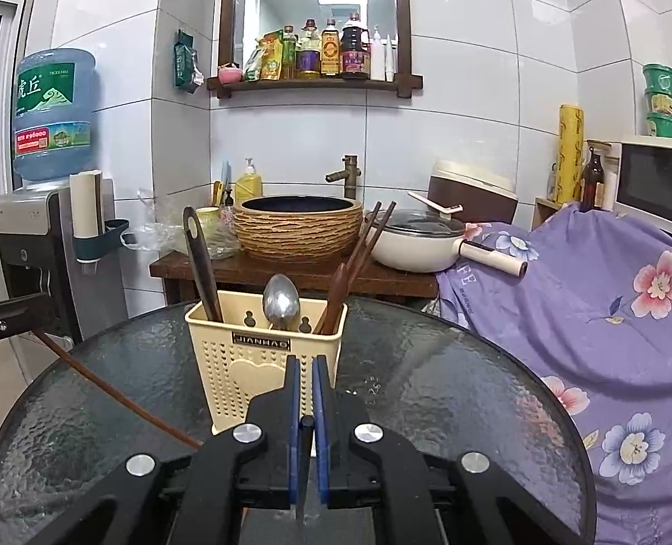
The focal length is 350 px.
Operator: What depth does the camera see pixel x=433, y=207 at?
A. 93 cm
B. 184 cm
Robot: A
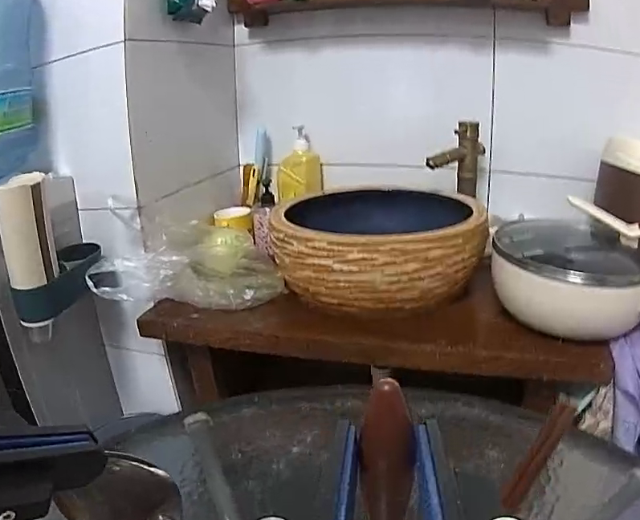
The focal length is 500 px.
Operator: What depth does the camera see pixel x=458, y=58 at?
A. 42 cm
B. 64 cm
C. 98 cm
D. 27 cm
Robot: C
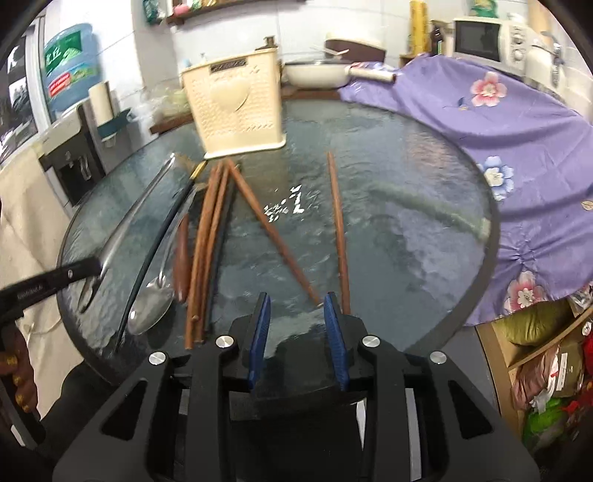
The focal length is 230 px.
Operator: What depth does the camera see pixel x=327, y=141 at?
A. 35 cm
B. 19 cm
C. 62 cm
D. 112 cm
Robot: A
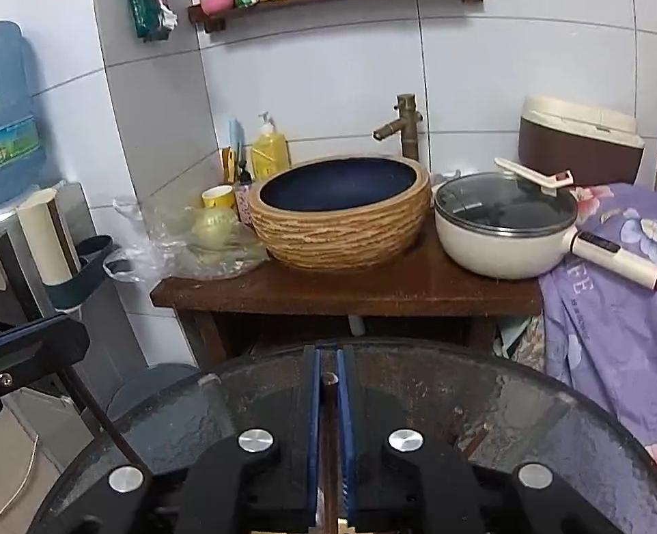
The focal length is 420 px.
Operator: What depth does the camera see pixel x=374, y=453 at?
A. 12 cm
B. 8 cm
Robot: B
